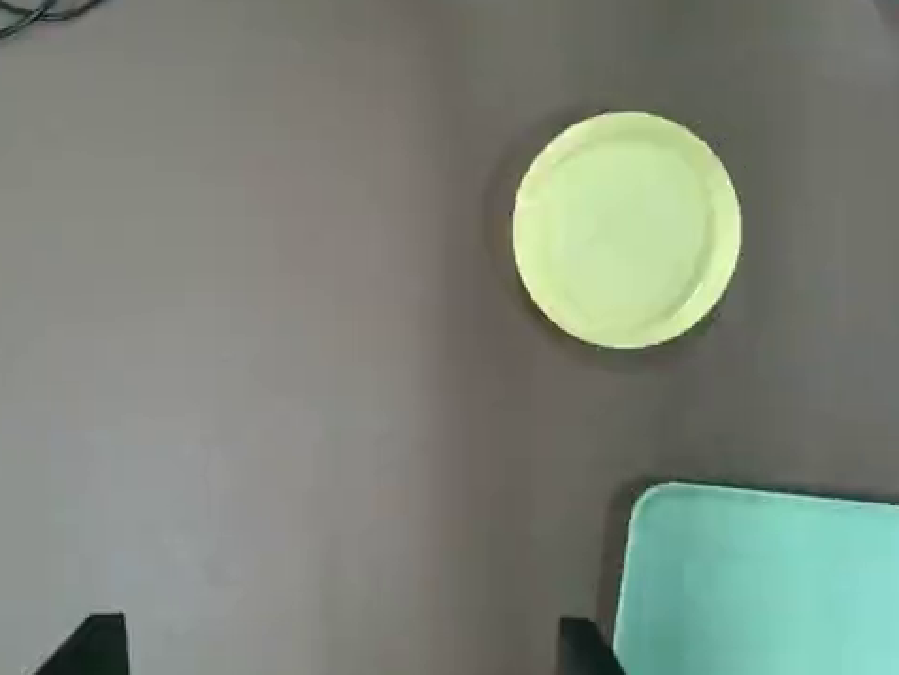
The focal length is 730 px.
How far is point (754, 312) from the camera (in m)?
0.607
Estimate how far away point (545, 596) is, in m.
0.612
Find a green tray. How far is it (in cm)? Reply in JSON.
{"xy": [811, 621], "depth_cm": 62.4}
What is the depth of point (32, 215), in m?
0.573
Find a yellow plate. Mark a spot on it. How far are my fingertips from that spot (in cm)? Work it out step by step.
Where the fingertips would meet: pixel (347, 628), depth ≈ 15.6 cm
Yellow plate: pixel (628, 202), depth ≈ 59.1 cm
Forward = object depth − fingertip depth = 59.1 − 15.6 = 43.5 cm
Right of the fingertips ≈ 20.5 cm
Down from the fingertips ≈ -20.4 cm
Total distance = √(forward² + right² + down²) = √(43.5² + 20.5² + (-20.4)²) = 52.2 cm
